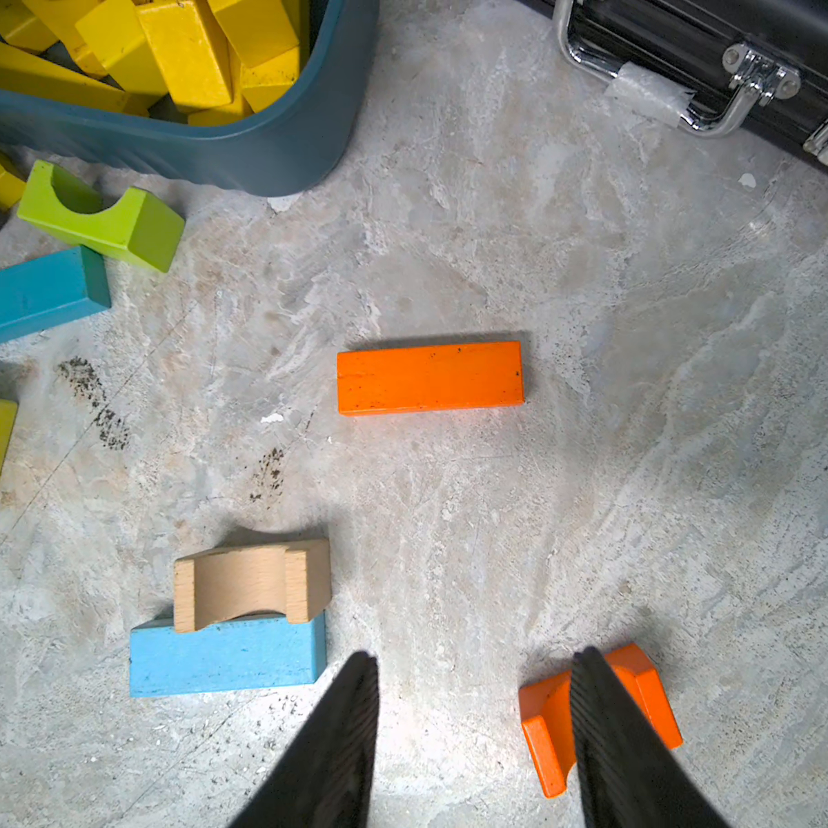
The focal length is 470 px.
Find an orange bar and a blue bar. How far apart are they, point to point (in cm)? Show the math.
Orange bar: at (440, 377), depth ≈ 22.5 cm
Blue bar: at (49, 291), depth ≈ 23.6 cm
Gap in the image plane ≈ 20.4 cm
Depth gap = 23.6 − 22.5 = 1.1 cm
Distance = √(gap in the image plane² + depth gap²) = √(20.4² + 1.1²) = 20.4 cm
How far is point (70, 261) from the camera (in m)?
0.24
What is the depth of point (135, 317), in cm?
24.7
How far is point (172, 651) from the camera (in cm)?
21.4
